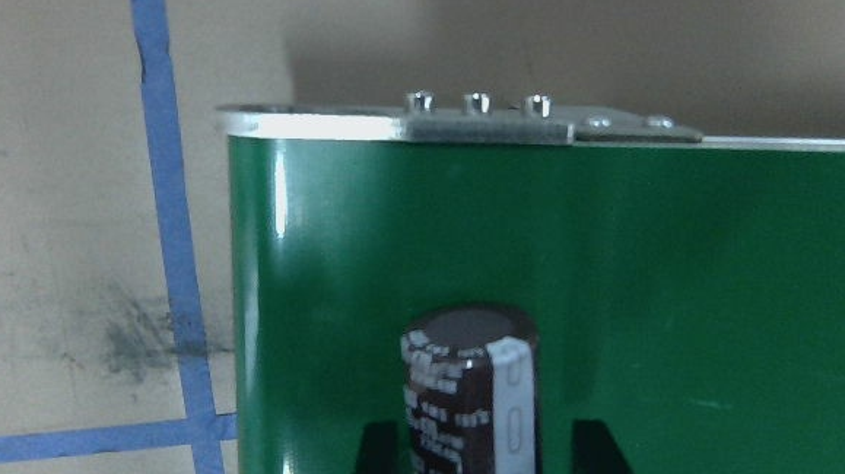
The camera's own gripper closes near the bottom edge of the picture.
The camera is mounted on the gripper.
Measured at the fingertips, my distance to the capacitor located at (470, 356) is 3.4 cm.
